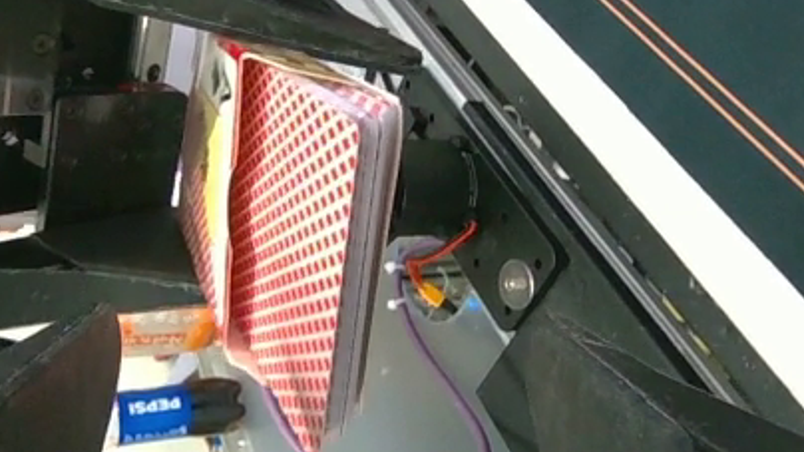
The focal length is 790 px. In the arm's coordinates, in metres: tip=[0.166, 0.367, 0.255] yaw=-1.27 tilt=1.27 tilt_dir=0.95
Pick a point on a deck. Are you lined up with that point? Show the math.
Deck: pixel (303, 247)
Spot straight below the gripper: (322, 322)
Error right in the picture ≈ 0.000 m
Error up in the picture ≈ 0.014 m
Picture right, in the arm's axes = (cos(yaw), sin(yaw)) = (cos(-1.27), sin(-1.27)) = (0.296, -0.955)
Picture up, in the arm's axes = (-sin(yaw), cos(yaw)) = (0.955, 0.296)
Move = error right × picture right + error up × picture up = 0.000 × (0.296, -0.955) + 0.014 × (0.955, 0.296) = (0.013, 0.004) m
Goal = tip + move = (0.166, 0.367) + (0.013, 0.004) = (0.179, 0.371) m
Length of the move = √(0.013² + 0.004²) = 0.014 m
Lined up (within 0.02 m)? 0.014 < 0.02, so yes
